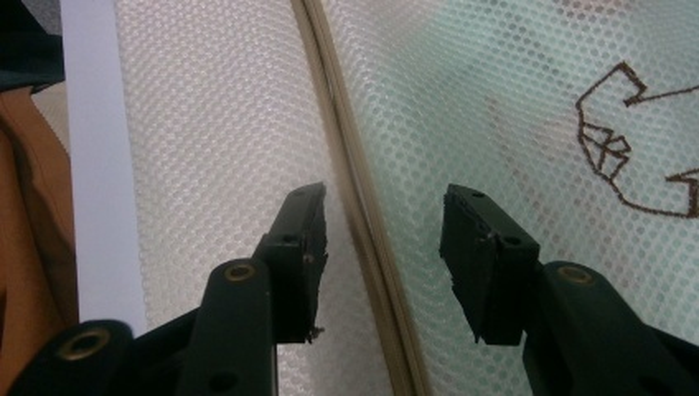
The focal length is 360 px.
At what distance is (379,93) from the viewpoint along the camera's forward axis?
0.474 ft

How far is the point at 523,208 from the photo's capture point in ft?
0.438

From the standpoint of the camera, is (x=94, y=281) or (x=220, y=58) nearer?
(x=94, y=281)

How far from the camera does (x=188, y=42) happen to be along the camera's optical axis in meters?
0.157

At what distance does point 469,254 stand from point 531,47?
0.109 m

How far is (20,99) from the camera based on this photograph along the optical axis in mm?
220

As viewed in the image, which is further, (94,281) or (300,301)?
(94,281)

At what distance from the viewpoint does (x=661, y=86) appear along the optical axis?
134 mm

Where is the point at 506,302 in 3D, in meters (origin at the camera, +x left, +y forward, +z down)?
(-0.033, 0.074, 0.022)

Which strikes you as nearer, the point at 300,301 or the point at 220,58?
the point at 300,301

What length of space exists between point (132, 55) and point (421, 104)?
0.414 feet

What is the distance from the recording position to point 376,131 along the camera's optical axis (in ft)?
0.461

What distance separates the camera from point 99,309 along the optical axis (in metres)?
0.131

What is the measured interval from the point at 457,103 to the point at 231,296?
0.393 ft

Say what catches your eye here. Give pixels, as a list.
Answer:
- mesh (215, 131)
- zipper band (355, 205)

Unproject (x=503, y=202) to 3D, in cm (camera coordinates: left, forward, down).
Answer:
(-5.7, 13.2, 0.2)

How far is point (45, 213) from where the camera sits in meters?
0.201

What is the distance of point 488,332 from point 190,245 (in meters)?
0.096
